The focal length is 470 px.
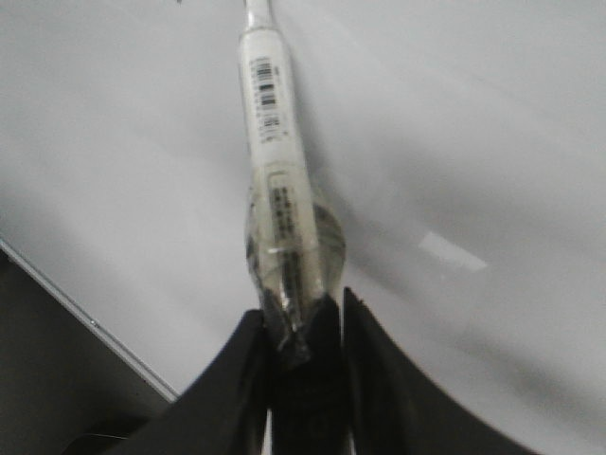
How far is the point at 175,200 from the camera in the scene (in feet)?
0.756

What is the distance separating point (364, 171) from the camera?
6.19 inches

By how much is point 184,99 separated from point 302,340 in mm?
131

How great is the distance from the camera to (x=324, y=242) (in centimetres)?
11.4

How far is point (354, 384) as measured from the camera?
79mm

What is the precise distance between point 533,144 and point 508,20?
0.104 ft

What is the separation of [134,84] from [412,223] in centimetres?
13.6

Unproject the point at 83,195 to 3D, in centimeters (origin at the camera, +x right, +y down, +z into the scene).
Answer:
(-13.1, -1.3, 28.5)

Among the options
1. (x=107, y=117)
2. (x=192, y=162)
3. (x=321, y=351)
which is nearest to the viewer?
(x=321, y=351)

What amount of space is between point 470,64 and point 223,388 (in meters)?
0.100

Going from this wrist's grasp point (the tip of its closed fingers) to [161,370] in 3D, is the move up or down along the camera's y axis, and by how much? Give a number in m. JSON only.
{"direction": "down", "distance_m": 0.081}

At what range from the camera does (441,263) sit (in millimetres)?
156

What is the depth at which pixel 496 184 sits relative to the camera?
0.133 meters

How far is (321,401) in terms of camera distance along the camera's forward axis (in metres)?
0.083

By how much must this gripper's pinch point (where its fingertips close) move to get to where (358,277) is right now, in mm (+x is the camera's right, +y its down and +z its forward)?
(20, -8, 65)

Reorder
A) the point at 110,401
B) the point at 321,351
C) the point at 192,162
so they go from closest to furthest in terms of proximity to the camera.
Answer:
1. the point at 321,351
2. the point at 192,162
3. the point at 110,401

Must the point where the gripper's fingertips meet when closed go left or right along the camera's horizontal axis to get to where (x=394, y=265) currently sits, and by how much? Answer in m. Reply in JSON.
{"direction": "right", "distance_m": 0.031}

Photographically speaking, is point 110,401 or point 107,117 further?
point 110,401

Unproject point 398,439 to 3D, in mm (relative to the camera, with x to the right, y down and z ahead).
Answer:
(14, 31, 65)

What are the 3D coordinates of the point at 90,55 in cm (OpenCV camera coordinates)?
(-9.6, -7.4, 21.6)

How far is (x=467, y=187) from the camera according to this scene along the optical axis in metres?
0.139

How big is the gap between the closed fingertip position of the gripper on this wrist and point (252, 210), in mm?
37

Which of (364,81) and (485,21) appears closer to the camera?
(485,21)

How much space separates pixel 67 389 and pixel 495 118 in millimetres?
1187

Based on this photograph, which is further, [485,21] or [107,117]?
[107,117]

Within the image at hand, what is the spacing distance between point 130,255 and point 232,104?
149mm

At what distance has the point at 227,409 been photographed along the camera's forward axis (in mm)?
71
